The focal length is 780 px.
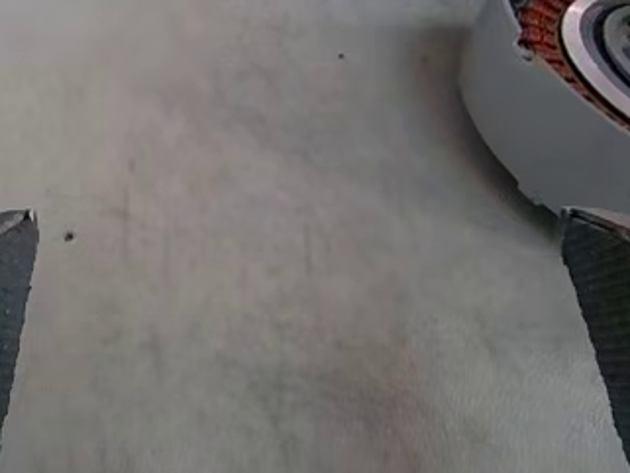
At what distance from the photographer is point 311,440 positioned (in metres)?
0.125

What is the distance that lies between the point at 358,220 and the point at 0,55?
0.084 metres

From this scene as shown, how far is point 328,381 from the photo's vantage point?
132mm

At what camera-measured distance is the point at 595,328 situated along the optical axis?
0.099 m

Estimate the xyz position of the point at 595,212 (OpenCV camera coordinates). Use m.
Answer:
(0.035, -0.003, 0.103)

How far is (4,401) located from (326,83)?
111 mm

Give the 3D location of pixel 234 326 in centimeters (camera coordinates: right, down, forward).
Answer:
(-1.4, 1.5, 13.3)

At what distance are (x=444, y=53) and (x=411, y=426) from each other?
102 mm

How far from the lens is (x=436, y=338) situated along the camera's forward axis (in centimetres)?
14.4

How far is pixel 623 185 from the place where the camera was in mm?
153

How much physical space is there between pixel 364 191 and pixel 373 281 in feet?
0.073

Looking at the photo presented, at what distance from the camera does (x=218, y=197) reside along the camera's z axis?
0.149 metres

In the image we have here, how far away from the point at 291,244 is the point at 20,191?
0.052 m

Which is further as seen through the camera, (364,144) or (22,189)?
(364,144)

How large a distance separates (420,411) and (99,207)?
0.067 m

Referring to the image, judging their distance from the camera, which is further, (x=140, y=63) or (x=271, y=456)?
(x=140, y=63)

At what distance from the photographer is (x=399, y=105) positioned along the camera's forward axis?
0.593 feet

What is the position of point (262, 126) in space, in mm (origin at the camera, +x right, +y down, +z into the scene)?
(-11, -23, 164)

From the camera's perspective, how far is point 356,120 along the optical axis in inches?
6.82

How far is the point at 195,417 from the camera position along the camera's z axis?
0.122 meters

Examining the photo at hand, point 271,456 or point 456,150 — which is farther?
point 456,150
